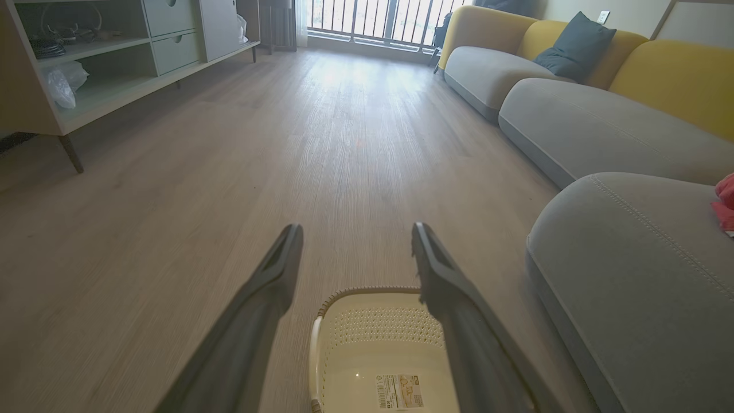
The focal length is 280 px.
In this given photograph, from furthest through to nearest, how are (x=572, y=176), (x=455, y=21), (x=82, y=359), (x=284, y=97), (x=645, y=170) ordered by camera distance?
(x=455, y=21), (x=284, y=97), (x=572, y=176), (x=645, y=170), (x=82, y=359)

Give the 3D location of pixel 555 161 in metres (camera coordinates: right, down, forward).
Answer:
(0.812, -0.157, 1.188)

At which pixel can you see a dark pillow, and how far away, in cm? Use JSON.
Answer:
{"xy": [576, 46], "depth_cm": 165.1}

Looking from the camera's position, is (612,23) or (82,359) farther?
(612,23)

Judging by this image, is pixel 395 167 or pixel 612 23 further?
pixel 612 23

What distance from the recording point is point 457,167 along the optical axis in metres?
1.270

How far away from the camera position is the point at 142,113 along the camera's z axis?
1307mm

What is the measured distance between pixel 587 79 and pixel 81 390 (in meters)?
2.370

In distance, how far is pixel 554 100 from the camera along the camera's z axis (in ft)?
4.090

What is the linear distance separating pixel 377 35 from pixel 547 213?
3391 millimetres

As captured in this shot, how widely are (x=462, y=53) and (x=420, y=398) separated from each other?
2.490m

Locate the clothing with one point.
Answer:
(725, 201)

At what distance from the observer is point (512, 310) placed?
68.2 centimetres

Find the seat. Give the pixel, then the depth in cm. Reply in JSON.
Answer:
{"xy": [625, 258], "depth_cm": 45.2}

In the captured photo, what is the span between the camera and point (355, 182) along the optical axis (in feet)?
3.487

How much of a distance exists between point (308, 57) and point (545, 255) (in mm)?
2799

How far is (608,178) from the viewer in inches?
21.53

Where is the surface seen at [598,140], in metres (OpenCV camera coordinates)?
(0.844, -0.210, 0.993)

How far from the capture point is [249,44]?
2.083 metres

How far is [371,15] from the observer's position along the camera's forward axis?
3252 mm
